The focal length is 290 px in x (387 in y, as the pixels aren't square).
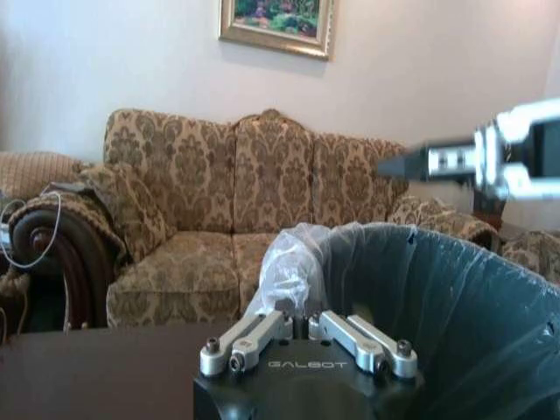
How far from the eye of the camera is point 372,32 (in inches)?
86.63

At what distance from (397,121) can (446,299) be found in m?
2.34

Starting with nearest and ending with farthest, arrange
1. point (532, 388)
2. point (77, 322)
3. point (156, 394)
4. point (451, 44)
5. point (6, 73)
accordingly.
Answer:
point (532, 388)
point (156, 394)
point (77, 322)
point (6, 73)
point (451, 44)

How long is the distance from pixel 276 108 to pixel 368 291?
1.95 meters

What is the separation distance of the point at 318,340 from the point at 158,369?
26.06 inches

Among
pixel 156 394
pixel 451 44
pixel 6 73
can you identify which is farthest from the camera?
pixel 451 44

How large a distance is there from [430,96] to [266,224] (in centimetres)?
167.8

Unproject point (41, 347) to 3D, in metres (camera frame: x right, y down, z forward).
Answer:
(-0.605, 0.252, 0.699)

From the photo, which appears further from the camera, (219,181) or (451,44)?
(451,44)

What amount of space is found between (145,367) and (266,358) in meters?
0.67

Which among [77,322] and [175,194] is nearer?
[77,322]

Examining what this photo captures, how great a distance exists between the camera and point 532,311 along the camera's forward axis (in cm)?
22.0

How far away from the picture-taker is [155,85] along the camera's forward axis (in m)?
1.88

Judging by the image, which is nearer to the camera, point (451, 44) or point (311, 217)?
point (311, 217)

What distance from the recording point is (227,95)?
6.596ft

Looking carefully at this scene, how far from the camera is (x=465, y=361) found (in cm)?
24.8

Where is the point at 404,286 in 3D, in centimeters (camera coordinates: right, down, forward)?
(11.7, 5.4, 27.6)

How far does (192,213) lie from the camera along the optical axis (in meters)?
1.71

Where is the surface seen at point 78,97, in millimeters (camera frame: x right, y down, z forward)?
(-1308, -549, 1782)

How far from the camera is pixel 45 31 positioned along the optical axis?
1.69 meters

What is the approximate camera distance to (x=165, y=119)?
168.7 cm

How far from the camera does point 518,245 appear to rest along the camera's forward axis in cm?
141.3

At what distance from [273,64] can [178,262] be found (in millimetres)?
1320
